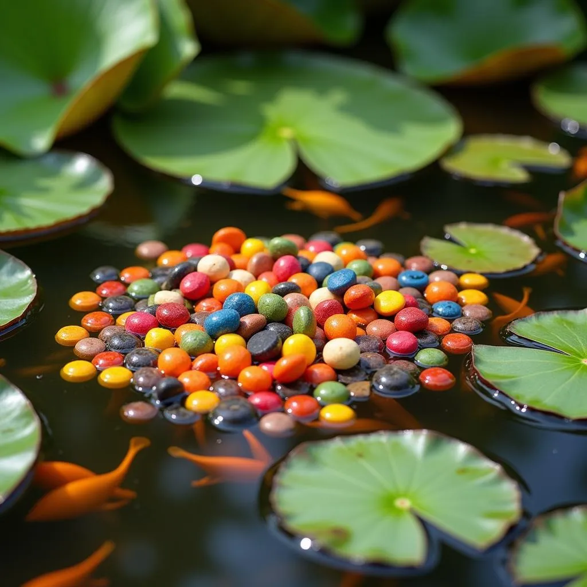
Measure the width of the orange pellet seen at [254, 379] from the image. Around 1.1 centimeters.
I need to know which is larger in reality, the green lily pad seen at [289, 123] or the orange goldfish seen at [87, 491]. The green lily pad.
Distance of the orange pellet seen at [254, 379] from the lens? Around 36.6 centimeters.
